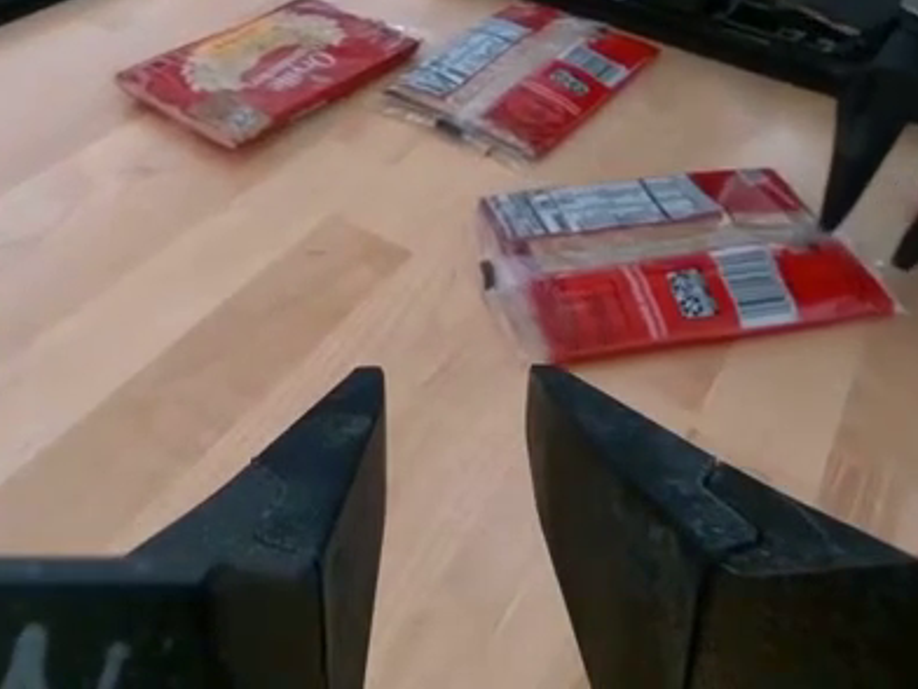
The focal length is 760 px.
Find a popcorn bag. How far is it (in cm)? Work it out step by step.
Location: (640, 265)
Edges: (486, 285), (827, 235)
Size in the image = sqrt((827 - 486)**2 + (285 - 235)**2) = 345 px
Actual size ~ 16.3 cm
Distance = focal length * actual size / size in the image = 760 * 16.3 / 345 = 35.9 cm
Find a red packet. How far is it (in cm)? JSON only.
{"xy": [244, 80], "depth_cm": 43.2}
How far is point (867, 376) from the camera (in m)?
0.310
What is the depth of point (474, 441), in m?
0.281
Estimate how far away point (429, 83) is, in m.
0.448
